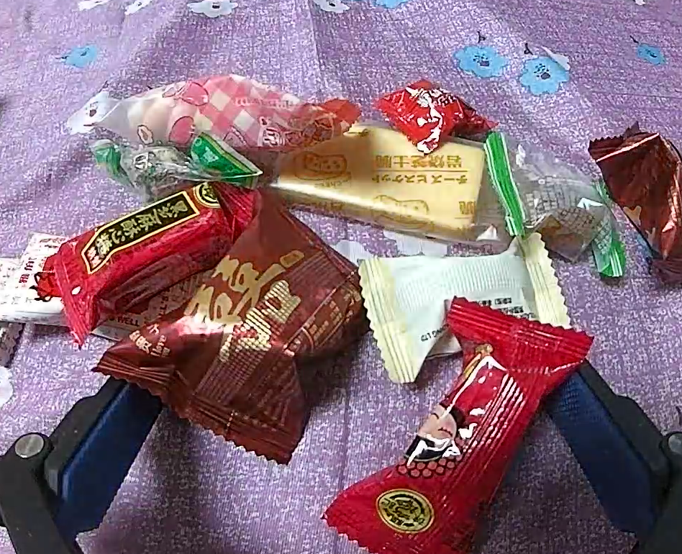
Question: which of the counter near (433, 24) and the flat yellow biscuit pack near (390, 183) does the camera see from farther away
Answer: The counter is deeper.

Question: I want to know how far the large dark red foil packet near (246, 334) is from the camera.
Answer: The camera is 9.3 cm from the large dark red foil packet near (246, 334).

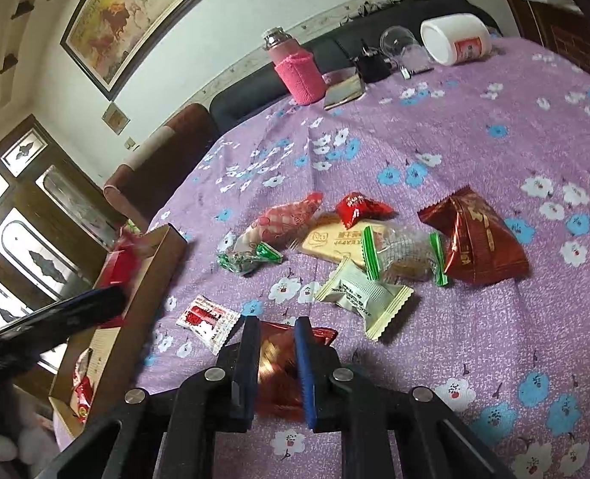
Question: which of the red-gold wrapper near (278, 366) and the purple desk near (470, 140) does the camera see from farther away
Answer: The purple desk is deeper.

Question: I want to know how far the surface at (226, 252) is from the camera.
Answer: The camera is 26.8 cm from the surface at (226, 252).

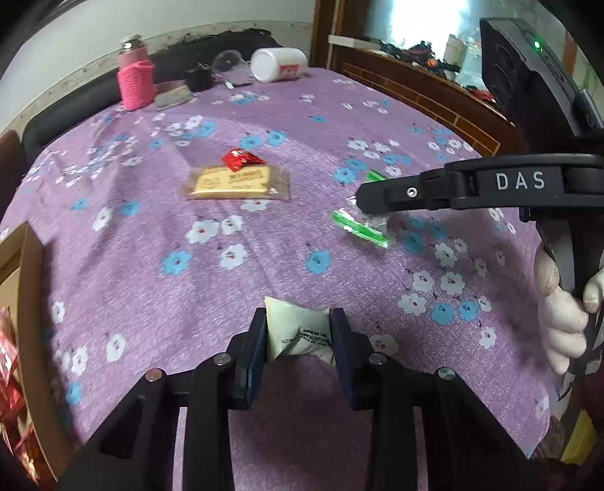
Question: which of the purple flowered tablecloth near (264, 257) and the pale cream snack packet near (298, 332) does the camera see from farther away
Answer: The purple flowered tablecloth is deeper.

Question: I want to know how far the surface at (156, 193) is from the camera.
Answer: The camera is 18.5 cm from the surface at (156, 193).

